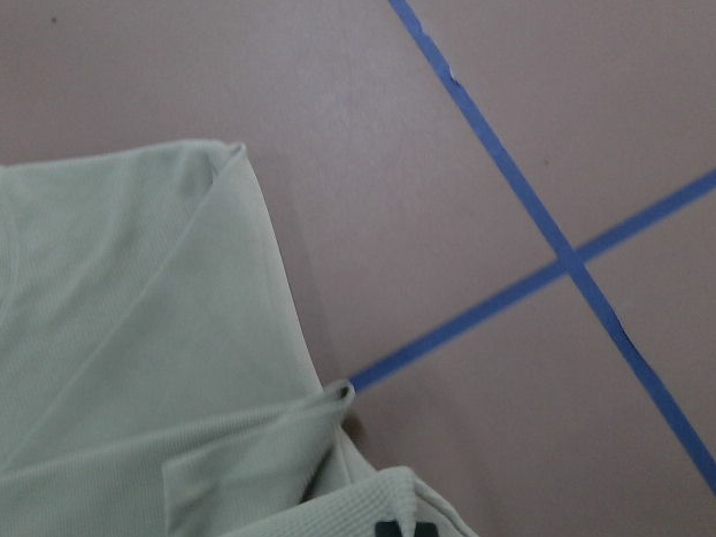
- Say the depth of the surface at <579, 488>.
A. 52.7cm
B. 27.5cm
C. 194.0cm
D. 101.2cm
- B
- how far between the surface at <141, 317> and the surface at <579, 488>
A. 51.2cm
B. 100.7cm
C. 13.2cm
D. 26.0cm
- D
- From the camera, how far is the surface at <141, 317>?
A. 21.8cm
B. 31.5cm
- B
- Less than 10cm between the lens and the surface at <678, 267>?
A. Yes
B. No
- B
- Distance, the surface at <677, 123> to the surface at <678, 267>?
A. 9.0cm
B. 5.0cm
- A
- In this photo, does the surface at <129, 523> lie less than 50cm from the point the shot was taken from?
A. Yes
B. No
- A
